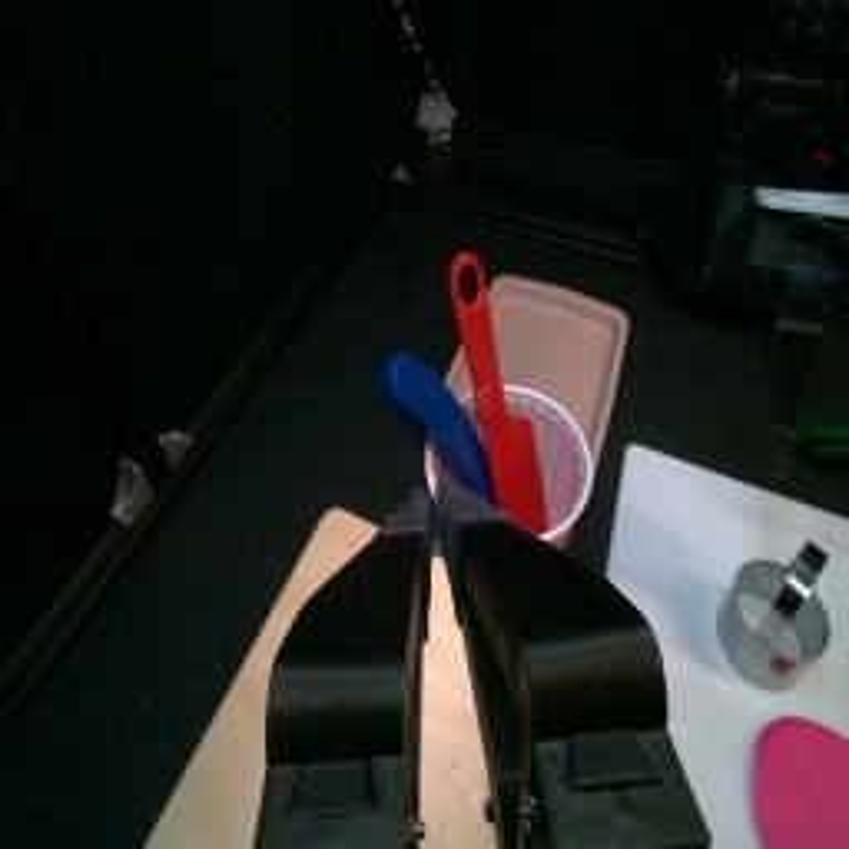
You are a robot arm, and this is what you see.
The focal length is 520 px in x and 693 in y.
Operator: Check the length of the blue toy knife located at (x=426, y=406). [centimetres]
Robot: 9.1 cm
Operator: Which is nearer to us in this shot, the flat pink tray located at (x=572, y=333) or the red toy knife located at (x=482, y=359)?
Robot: the red toy knife
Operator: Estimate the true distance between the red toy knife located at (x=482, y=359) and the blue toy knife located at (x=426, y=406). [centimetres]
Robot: 4.7 cm
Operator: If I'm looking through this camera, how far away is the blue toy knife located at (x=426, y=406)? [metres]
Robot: 0.290 m
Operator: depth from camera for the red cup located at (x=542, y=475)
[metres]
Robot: 0.350 m
